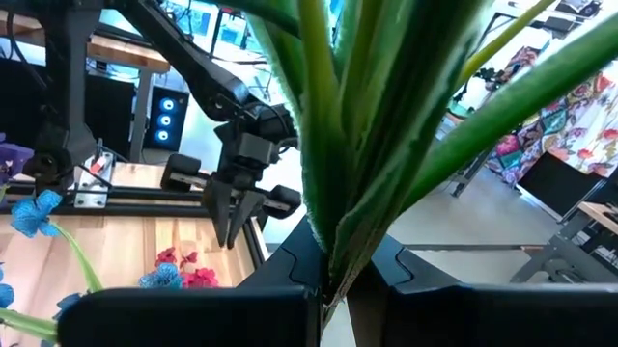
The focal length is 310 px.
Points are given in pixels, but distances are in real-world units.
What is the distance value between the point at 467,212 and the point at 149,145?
313.6 cm

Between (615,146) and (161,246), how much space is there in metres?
4.785

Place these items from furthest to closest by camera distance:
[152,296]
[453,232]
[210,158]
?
[453,232], [210,158], [152,296]

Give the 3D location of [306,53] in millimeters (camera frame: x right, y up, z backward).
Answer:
(0, 26, -68)

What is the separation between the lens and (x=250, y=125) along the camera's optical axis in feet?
1.489

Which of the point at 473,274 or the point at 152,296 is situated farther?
the point at 473,274

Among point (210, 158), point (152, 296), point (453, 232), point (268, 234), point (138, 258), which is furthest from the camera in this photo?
point (453, 232)

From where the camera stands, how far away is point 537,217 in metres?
3.987

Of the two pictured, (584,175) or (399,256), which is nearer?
(399,256)

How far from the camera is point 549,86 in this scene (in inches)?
2.18

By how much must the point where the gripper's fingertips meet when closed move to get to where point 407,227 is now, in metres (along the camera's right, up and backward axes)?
(0.849, -0.470, -2.586)

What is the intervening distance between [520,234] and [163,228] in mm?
3828

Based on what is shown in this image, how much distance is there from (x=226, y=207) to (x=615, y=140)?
4783mm

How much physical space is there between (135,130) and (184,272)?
1.280m

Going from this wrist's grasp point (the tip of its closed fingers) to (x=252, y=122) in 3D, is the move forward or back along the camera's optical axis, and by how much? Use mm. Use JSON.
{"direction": "forward", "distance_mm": 345}

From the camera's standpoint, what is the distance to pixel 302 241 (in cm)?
7.8

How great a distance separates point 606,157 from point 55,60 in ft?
16.136

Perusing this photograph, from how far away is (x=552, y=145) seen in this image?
401.7 centimetres

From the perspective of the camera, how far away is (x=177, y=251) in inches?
24.34

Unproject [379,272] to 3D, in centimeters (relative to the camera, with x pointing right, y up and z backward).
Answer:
(1.5, -2.1, -6.4)

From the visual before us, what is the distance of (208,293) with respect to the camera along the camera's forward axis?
35 millimetres

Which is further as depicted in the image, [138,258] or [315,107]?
[138,258]

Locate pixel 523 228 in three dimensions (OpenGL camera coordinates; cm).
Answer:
(245.5, -65.6, -352.3)

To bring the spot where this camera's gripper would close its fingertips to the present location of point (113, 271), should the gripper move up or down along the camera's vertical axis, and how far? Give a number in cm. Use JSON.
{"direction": "down", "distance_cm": 15.4}

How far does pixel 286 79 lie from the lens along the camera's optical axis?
0.076 metres

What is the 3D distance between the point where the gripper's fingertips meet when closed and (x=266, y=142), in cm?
32.2

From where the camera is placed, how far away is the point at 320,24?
0.067 m
